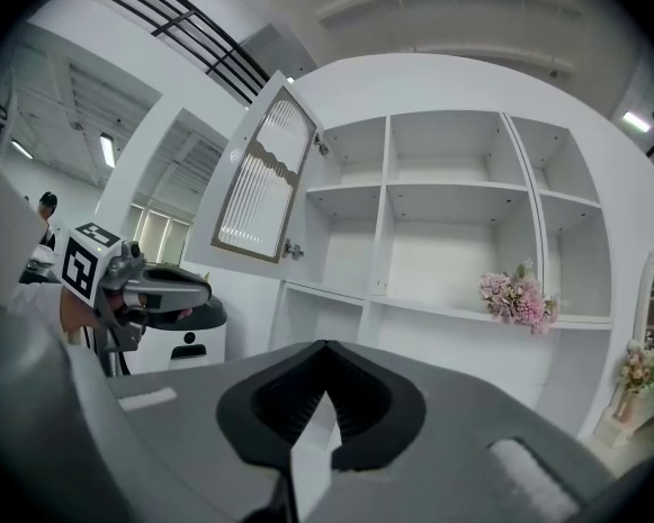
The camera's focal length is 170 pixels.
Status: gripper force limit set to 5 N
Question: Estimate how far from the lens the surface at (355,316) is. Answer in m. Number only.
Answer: 0.631

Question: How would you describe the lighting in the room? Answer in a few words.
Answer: Bright indoor lighting

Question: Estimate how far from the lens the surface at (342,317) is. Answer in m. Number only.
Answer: 0.656

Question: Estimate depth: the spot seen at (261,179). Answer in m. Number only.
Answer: 0.413

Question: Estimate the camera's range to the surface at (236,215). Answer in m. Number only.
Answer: 0.369

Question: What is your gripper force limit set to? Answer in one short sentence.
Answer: The gripper force limit is set to 5 N.

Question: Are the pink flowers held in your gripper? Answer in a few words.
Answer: No, they aren't.

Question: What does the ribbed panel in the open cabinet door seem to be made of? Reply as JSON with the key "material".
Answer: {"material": "glass"}

